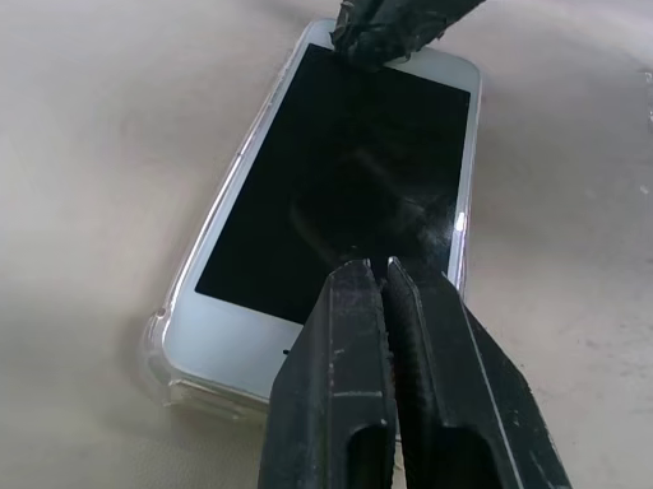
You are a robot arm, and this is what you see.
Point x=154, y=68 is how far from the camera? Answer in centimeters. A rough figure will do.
15 cm

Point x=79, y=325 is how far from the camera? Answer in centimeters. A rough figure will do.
10 cm

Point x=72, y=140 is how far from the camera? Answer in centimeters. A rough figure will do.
13 cm

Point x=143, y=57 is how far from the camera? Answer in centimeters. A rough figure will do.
15 cm

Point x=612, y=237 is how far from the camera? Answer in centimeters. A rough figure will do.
15 cm

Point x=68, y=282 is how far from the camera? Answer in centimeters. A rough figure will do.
11 cm

